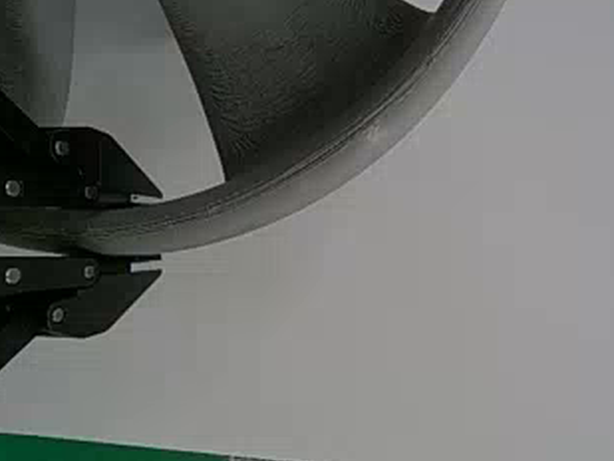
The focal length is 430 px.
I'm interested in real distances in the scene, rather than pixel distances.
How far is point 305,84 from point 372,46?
0.02 m

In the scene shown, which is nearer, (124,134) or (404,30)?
(404,30)

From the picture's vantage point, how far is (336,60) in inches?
5.29

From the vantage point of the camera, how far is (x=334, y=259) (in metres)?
0.26

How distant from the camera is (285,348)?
269mm

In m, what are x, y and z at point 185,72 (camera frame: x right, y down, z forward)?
(-0.075, -0.098, 0.270)

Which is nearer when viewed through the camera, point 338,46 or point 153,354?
point 338,46

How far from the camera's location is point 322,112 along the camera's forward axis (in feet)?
0.44

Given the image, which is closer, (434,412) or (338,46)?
(338,46)

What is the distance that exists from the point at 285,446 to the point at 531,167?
230mm

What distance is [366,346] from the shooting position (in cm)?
26.3

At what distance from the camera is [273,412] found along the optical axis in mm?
271

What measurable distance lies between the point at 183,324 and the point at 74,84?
0.546 feet

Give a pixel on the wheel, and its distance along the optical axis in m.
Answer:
(307, 100), 0.135 m

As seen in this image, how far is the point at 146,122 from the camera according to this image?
274mm

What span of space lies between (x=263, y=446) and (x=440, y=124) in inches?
9.00

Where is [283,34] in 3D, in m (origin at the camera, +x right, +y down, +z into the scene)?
(-0.007, -0.063, 0.138)

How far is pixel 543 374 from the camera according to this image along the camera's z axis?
0.25m
